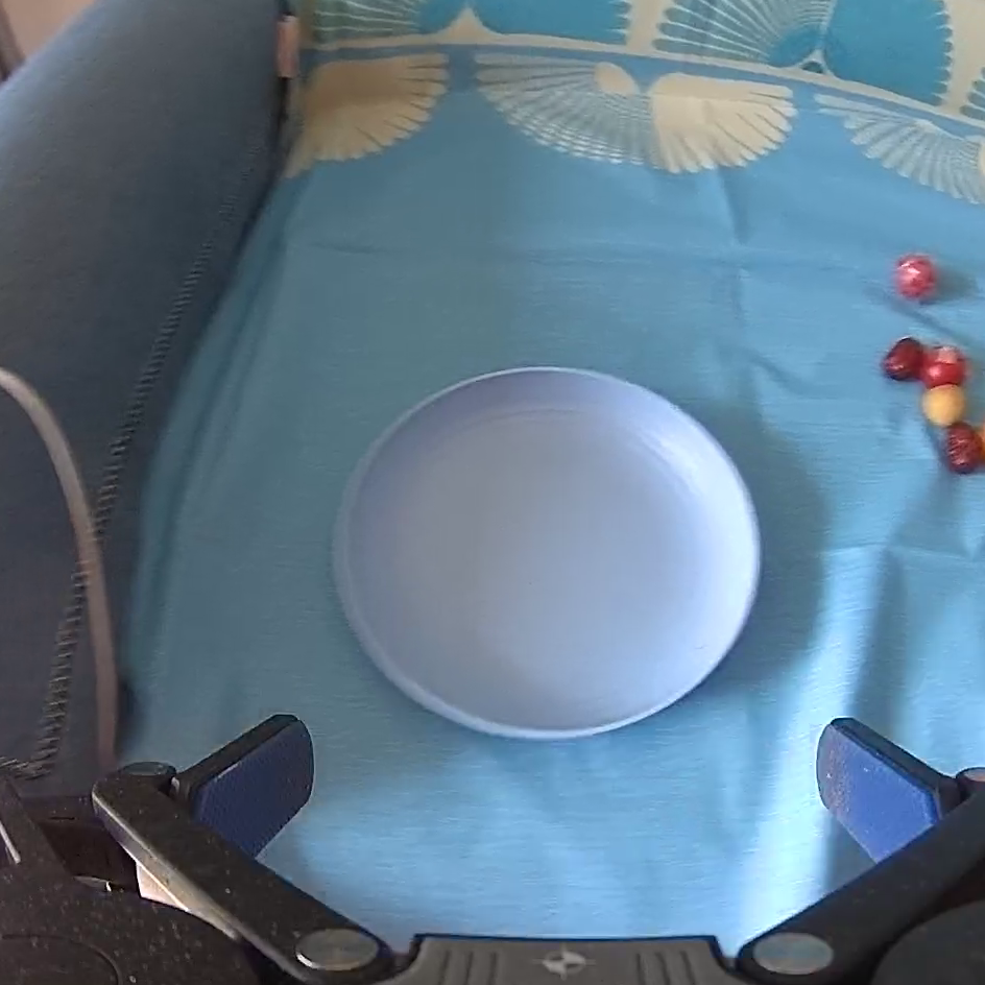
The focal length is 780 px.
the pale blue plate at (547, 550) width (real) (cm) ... 20.4
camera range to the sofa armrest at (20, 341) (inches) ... 11.1
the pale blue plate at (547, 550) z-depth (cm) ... 38.7
